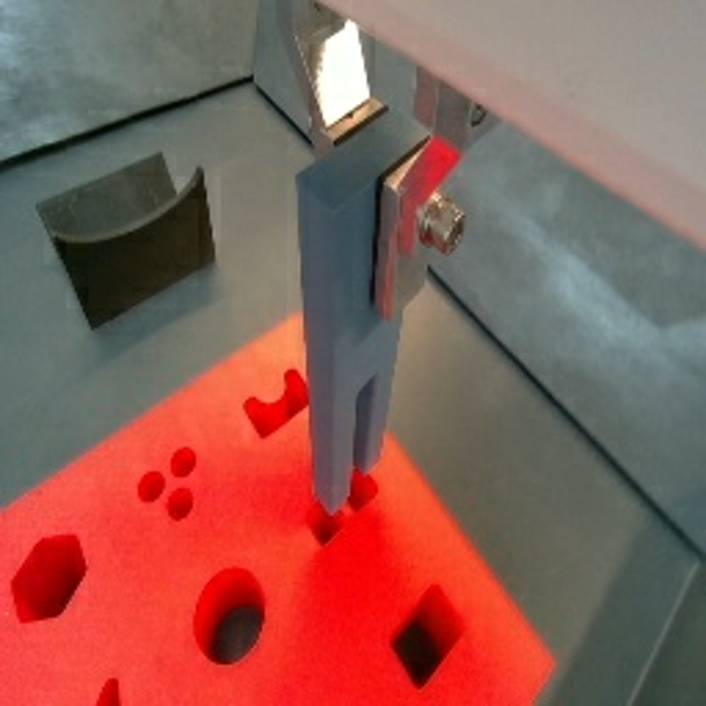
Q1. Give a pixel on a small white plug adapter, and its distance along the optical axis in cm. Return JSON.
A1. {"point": null, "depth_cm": null}

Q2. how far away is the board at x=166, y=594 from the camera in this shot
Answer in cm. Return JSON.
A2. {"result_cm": 22.2}

